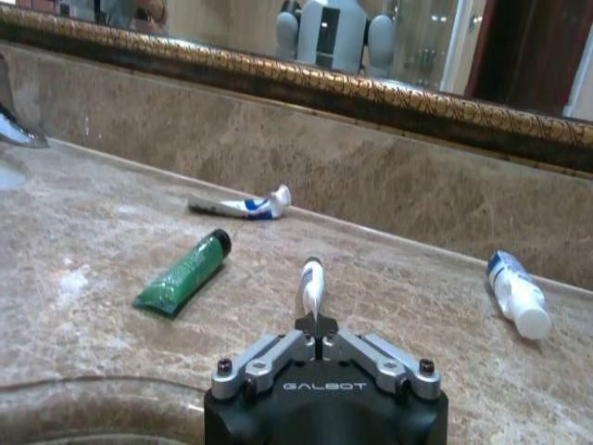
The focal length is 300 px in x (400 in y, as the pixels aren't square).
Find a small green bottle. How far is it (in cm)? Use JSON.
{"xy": [168, 294], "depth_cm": 22.4}
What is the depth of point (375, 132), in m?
0.483
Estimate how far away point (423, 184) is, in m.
0.481
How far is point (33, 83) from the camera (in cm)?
60.3
